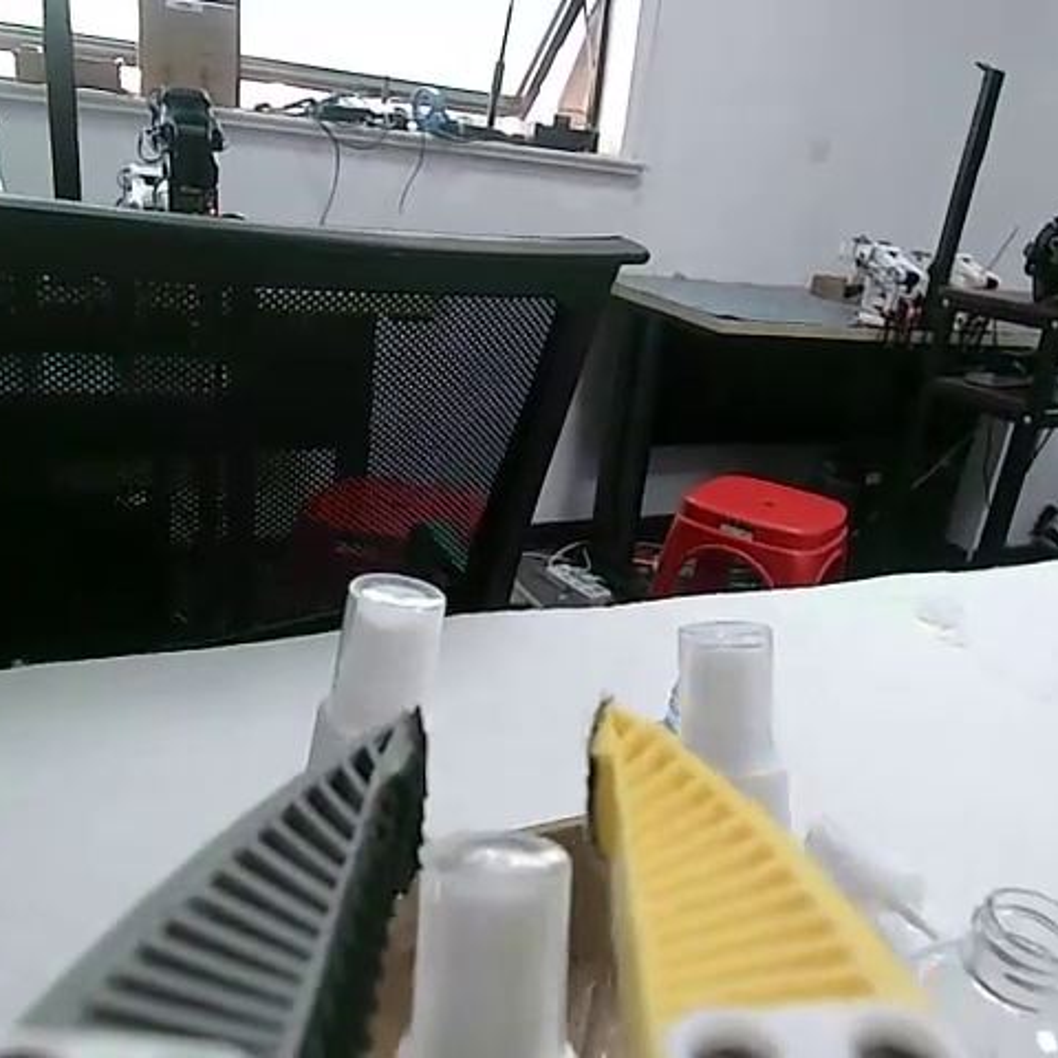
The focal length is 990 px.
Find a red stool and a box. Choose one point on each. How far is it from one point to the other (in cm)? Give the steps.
Red stool: at (781, 530), depth ≈ 186.9 cm
Box: at (188, 38), depth ≈ 183.1 cm
Gap across the image ≈ 142.2 cm
Depth gap = 186.9 − 183.1 = 3.8 cm
Straight-line distance = √(gap across the image² + depth gap²) = √(142.2² + 3.8²) = 142.3 cm
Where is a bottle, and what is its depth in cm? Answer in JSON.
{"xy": [1006, 986], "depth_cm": 28.7}
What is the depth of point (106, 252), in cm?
45.6
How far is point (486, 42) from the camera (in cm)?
212.2
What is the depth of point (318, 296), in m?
0.52
